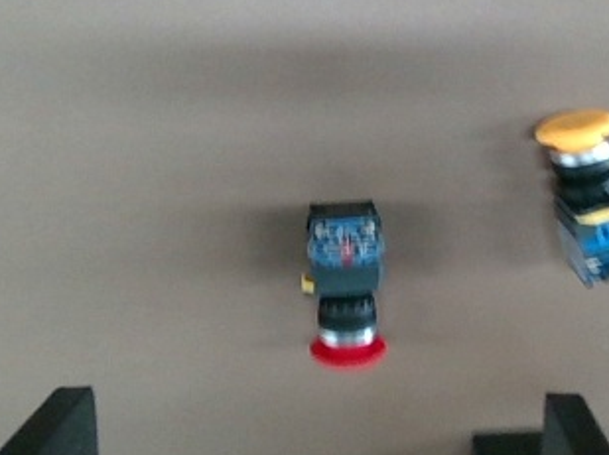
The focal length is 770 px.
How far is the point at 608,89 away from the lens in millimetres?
364

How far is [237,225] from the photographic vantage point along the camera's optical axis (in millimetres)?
395

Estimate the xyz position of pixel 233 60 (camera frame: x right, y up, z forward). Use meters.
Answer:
(-0.034, 0.081, 0.365)

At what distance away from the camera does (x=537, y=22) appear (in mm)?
354

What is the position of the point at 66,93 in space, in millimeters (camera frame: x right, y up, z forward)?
(-114, 65, 373)

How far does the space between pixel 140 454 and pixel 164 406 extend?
0.032m

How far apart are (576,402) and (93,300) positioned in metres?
0.314

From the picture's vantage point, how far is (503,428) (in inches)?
17.01

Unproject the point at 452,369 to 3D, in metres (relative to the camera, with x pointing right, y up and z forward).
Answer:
(0.081, -0.076, 0.420)

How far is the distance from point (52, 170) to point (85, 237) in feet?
0.124

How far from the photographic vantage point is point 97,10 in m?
0.359

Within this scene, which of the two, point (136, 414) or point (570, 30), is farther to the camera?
point (136, 414)

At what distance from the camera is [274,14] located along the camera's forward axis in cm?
35.7

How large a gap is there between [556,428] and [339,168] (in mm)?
255

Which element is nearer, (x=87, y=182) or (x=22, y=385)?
(x=87, y=182)

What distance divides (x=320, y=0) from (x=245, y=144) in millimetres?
80

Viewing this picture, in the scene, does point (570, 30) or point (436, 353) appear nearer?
point (570, 30)

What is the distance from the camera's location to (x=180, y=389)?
428 mm

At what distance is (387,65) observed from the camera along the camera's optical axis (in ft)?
1.193

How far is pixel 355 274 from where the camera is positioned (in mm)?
373

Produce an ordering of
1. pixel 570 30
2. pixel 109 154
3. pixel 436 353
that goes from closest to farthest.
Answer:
1. pixel 570 30
2. pixel 109 154
3. pixel 436 353

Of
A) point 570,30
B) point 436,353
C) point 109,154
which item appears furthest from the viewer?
point 436,353
